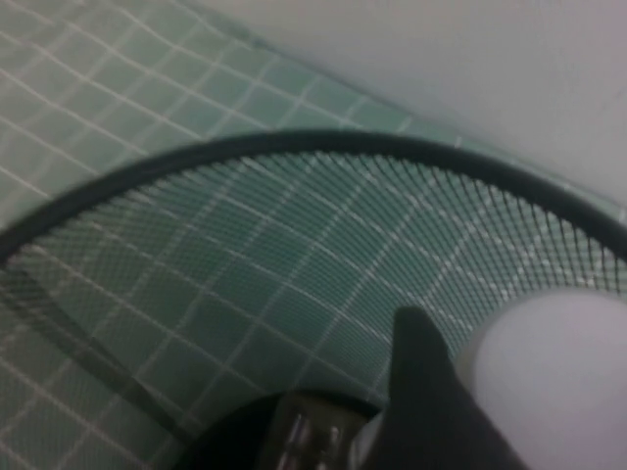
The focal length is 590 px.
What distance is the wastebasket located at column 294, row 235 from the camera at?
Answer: Roughly 20.2 in.
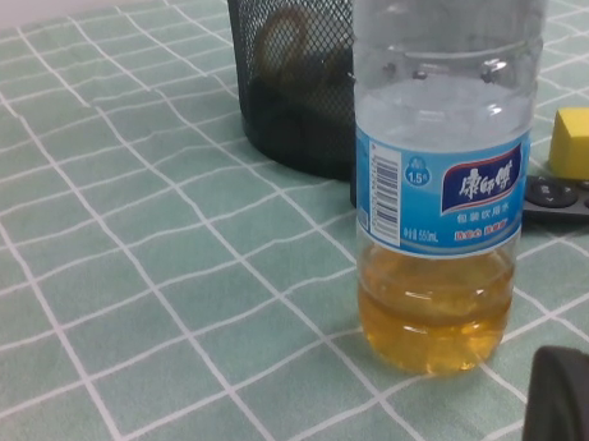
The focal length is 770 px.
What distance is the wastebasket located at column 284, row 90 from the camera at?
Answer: Roughly 17.5 in.
